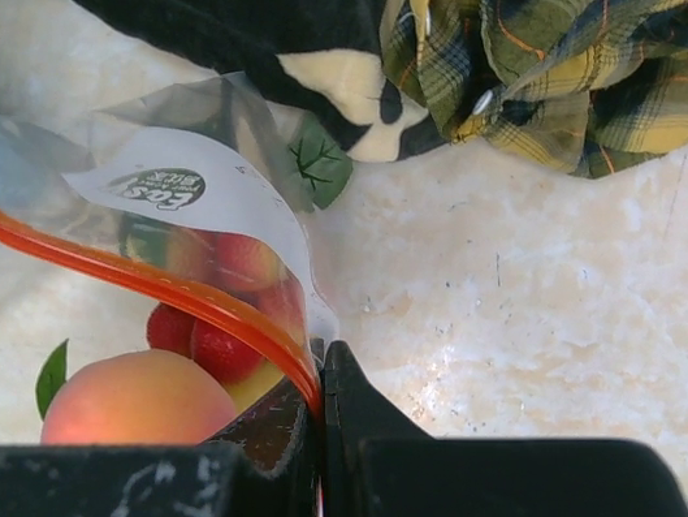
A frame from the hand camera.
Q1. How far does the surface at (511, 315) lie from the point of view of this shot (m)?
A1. 0.377 m

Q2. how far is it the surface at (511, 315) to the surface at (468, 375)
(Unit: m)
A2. 0.054 m

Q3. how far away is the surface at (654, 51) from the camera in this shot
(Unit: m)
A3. 0.297 m

